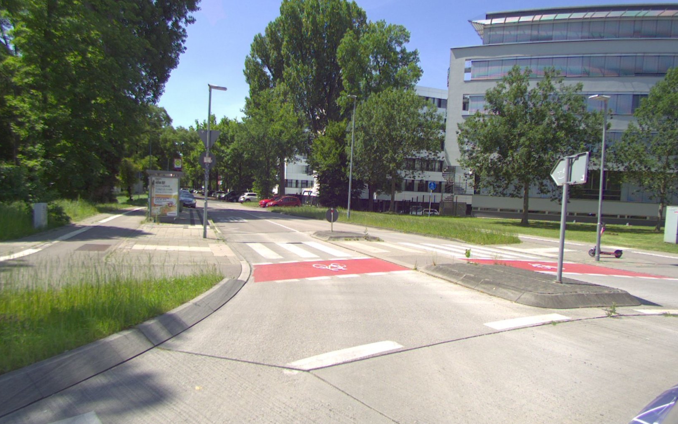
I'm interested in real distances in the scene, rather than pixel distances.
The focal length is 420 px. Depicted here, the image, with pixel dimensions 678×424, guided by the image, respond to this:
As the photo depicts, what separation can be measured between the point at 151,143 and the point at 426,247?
69.3 meters

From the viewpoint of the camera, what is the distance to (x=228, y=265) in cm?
912

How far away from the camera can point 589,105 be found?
31.4m

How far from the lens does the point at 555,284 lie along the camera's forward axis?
7508 millimetres

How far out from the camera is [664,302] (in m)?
7.32

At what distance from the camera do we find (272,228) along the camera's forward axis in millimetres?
19790

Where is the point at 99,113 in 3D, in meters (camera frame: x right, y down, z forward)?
(-14.57, -5.76, 24.37)

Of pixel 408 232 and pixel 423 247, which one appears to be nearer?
pixel 423 247

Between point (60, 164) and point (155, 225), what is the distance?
1231 centimetres

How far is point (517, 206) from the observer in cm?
4088

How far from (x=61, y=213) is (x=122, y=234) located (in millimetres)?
6182

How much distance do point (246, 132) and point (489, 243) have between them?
37.7m

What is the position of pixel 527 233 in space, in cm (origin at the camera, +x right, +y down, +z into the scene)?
(987, 109, 2248)

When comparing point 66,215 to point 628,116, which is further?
point 628,116

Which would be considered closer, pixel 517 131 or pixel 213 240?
pixel 213 240

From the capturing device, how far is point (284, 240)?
14738 mm

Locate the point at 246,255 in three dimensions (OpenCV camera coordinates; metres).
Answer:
(-2.48, 1.13, 11.02)

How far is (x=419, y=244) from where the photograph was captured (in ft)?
50.6

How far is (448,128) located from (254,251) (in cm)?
3384

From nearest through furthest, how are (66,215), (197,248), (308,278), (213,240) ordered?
(308,278) → (197,248) → (213,240) → (66,215)

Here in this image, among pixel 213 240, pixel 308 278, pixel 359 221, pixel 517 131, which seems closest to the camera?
pixel 308 278

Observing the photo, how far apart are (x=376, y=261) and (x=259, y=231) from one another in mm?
8766

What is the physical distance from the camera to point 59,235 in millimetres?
12006
